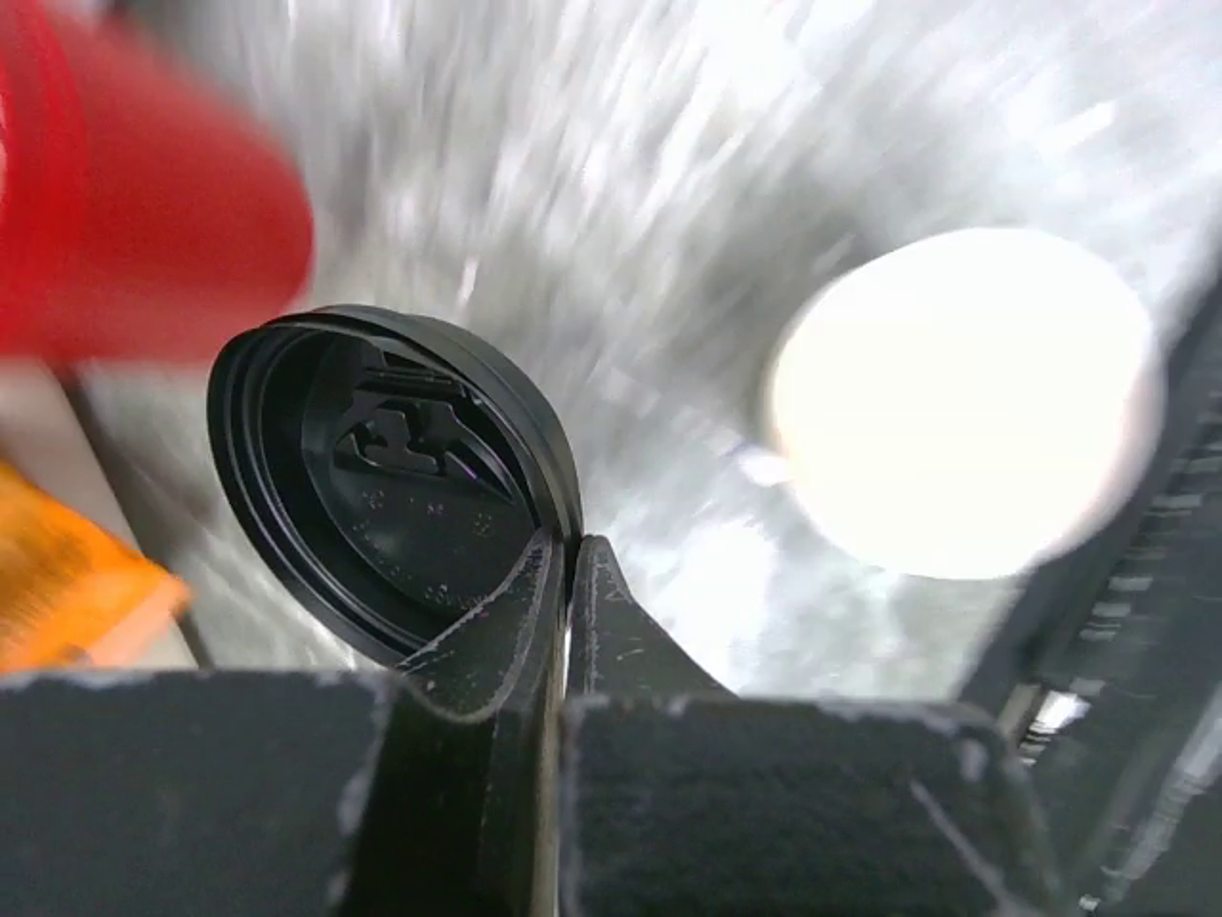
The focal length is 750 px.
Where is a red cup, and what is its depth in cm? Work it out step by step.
Location: (159, 230)
Opposite edges: (156, 56), (156, 360)
Size in pixels = 360 - 56 = 304 px
True size: about 8.7 cm
Depth = focal length * true size / size in pixels = 750 * 8.7 / 304 = 21.5 cm
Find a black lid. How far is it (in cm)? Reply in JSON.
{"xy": [392, 459], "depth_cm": 16.5}
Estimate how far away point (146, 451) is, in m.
0.292
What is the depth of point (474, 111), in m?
0.280
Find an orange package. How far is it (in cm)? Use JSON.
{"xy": [83, 600], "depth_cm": 23.2}
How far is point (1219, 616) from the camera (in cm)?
30.3
